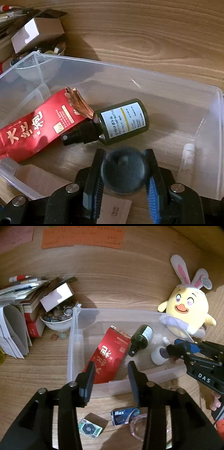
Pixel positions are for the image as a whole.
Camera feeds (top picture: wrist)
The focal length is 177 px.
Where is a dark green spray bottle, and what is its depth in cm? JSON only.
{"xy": [122, 121], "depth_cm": 18.3}
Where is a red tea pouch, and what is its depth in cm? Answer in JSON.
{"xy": [31, 130], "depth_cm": 20.0}
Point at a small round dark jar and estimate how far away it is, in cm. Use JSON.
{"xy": [124, 170], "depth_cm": 9.3}
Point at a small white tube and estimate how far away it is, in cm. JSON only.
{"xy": [188, 153], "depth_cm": 18.0}
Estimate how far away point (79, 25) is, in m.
0.29
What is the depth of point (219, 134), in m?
0.13
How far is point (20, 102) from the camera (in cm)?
23.0
